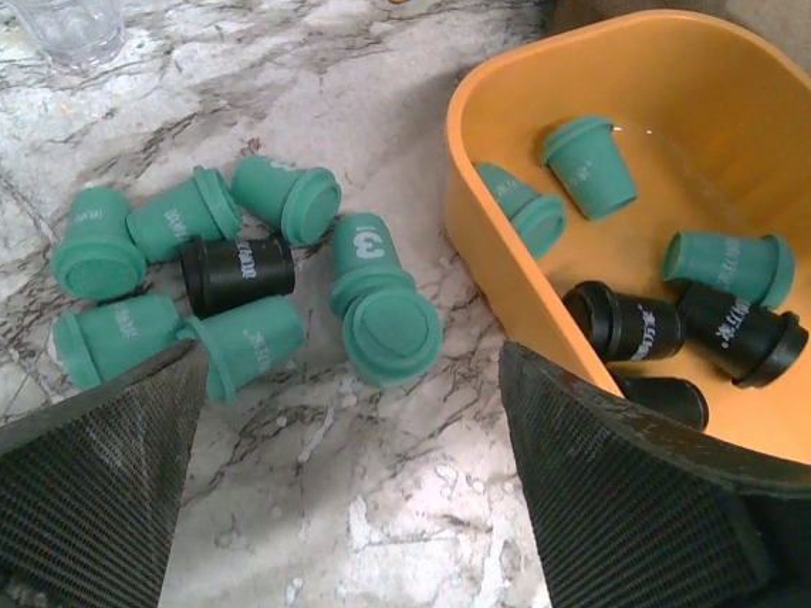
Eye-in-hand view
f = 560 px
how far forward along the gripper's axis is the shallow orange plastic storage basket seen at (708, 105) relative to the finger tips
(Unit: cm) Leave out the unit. 15.6
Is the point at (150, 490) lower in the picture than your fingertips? yes
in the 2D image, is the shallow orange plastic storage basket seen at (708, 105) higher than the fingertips yes
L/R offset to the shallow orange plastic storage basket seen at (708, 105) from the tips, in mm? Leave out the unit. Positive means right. +177
